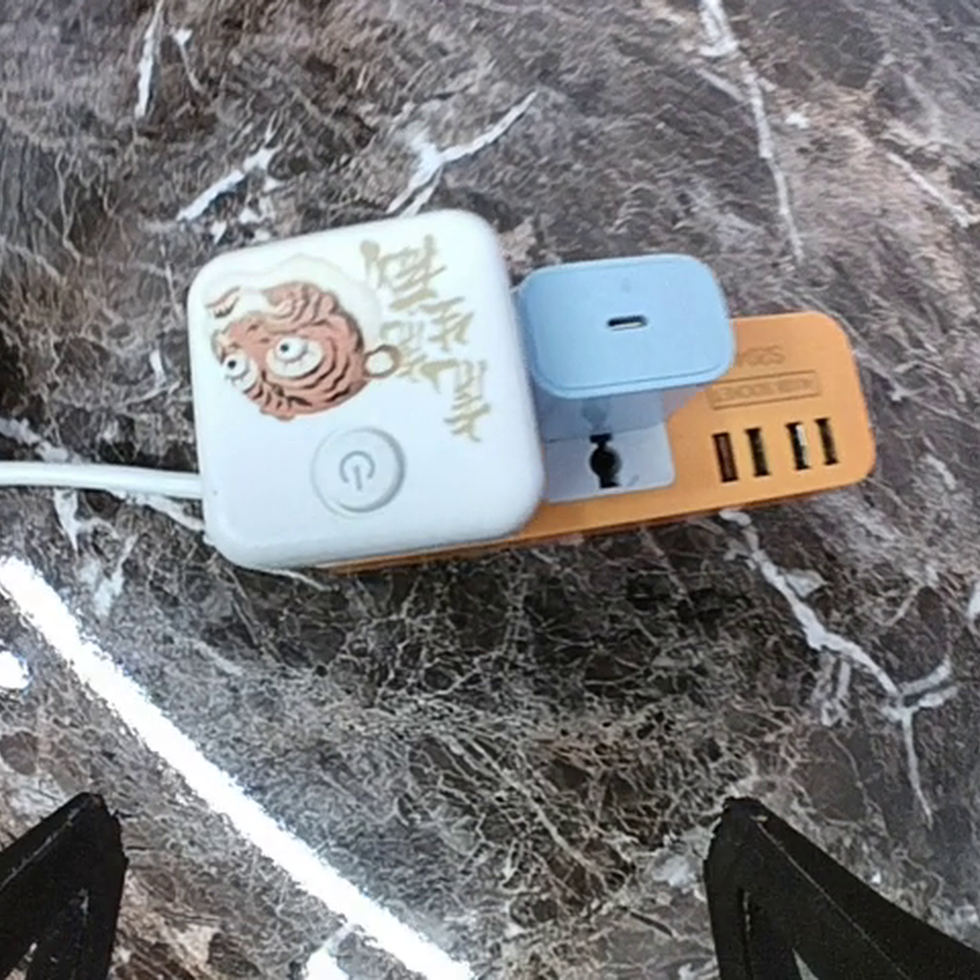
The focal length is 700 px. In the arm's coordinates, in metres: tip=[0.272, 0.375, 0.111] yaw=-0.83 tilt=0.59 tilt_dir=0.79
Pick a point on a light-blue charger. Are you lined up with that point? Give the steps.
Light-blue charger: at (623, 337)
Going straight down, the gripper lands at: (431, 723)
Offset right in the picture ≈ 0.039 m
Offset up in the picture ≈ 0.085 m
Picture right, in the arm's axes = (cos(yaw), sin(yaw)) = (cos(-0.83), sin(-0.83)) = (0.675, -0.738)
Picture up, in the arm's axes = (-sin(yaw), cos(yaw)) = (0.738, 0.675)
Move = offset right × picture right + offset up × picture up = 0.039 × (0.675, -0.738) + 0.085 × (0.738, 0.675) = (0.089, 0.029) m
Goal = tip + move = (0.272, 0.375) + (0.089, 0.029) = (0.361, 0.404) m
Length of the move = √(0.089² + 0.029²) = 0.094 m
Lined up (within 0.02 m)? 0.094 ≥ 0.02, so no
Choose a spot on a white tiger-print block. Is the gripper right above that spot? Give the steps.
White tiger-print block: at (356, 390)
Going straight down, the gripper lands at: (431, 723)
Offset right in the picture ≈ -0.009 m
Offset up in the picture ≈ 0.070 m
Picture right, in the arm's axes = (cos(yaw), sin(yaw)) = (cos(-0.83), sin(-0.83)) = (0.675, -0.738)
Picture up, in the arm's axes = (-sin(yaw), cos(yaw)) = (0.738, 0.675)
Move = offset right × picture right + offset up × picture up = -0.009 × (0.675, -0.738) + 0.070 × (0.738, 0.675) = (0.046, 0.054) m
Goal = tip + move = (0.272, 0.375) + (0.046, 0.054) = (0.318, 0.429) m
Length of the move = √(0.046² + 0.054²) = 0.071 m
Lined up (within 0.02 m)? 0.071 ≥ 0.02, so no
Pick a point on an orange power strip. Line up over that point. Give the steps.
Orange power strip: at (762, 437)
Going straight down, the gripper lands at: (431, 723)
Offset right in the picture ≈ 0.087 m
Offset up in the picture ≈ 0.075 m
Picture right, in the arm's axes = (cos(yaw), sin(yaw)) = (cos(-0.83), sin(-0.83)) = (0.675, -0.738)
Picture up, in the arm's axes = (-sin(yaw), cos(yaw)) = (0.738, 0.675)
Move = offset right × picture right + offset up × picture up = 0.087 × (0.675, -0.738) + 0.075 × (0.738, 0.675) = (0.114, -0.014) m
Goal = tip + move = (0.272, 0.375) + (0.114, -0.014) = (0.386, 0.361) m
Length of the move = √(0.114² + (-0.014)²) = 0.115 m
Lined up to begin with (within 0.02 m)? 0.115 ≥ 0.02, so no
